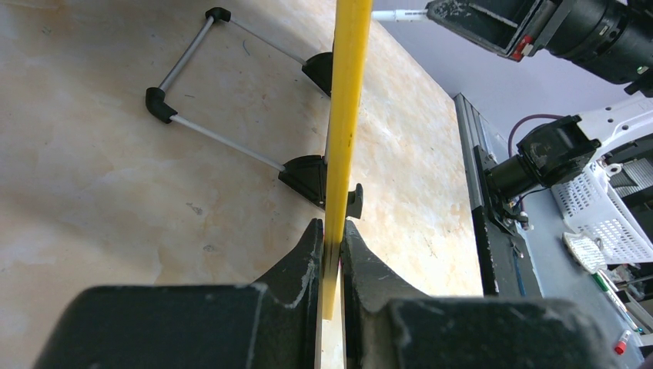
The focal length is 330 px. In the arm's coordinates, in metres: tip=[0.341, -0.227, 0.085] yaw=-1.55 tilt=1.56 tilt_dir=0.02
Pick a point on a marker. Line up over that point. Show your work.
Marker: at (627, 334)
Where the gripper would land: (257, 284)
Gap right in the picture ≈ -0.029 m, ignoring height (the point only appears right of the landing spot because of the viewpoint)
Gap up in the picture ≈ -0.071 m
Picture right, in the arm's axes = (cos(yaw), sin(yaw)) = (cos(-1.55), sin(-1.55)) = (0.021, -1.000)
Picture up, in the arm's axes = (-sin(yaw), cos(yaw)) = (1.000, 0.021)
Move = gap right × picture right + gap up × picture up = -0.029 × (0.021, -1.000) + (-0.071) × (1.000, 0.021) = (-0.072, 0.028) m
Goal = tip + move = (0.341, -0.227) + (-0.072, 0.028) = (0.269, -0.199) m
Distance to move = √((-0.072)² + 0.028²) = 0.077 m
Lined up already (within 0.02 m)? 0.077 ≥ 0.02, so no
